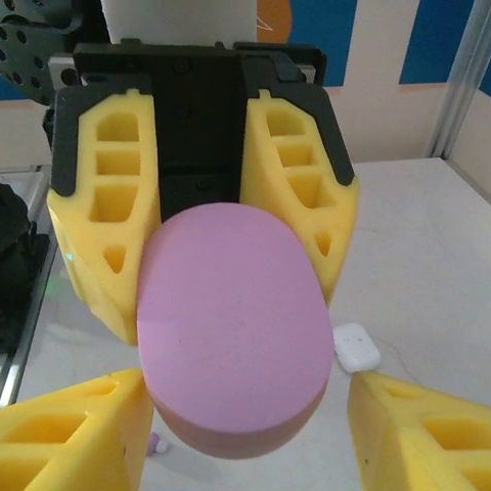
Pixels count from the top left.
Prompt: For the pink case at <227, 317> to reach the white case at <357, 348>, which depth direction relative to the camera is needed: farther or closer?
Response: farther

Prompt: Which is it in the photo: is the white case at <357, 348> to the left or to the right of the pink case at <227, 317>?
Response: right

